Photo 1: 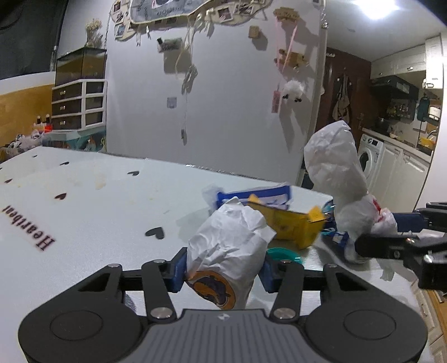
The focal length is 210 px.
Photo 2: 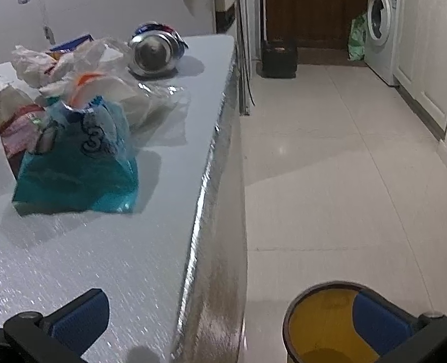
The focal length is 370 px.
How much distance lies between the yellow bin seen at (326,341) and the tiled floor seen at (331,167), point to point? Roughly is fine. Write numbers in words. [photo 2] Nine hundred thirteen millimetres.
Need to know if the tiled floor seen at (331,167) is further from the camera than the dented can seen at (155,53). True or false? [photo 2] True.
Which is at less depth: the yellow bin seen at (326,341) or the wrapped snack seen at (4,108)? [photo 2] The wrapped snack.
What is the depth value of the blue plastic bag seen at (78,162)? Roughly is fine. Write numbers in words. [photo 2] Two hundred forty millimetres.
